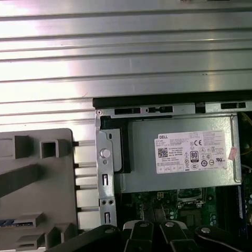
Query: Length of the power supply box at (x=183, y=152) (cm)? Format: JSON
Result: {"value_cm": 12.0}
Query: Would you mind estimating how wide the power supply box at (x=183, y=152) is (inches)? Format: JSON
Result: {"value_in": 3.0}
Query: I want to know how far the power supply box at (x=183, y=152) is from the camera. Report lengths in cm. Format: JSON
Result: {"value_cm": 22.5}
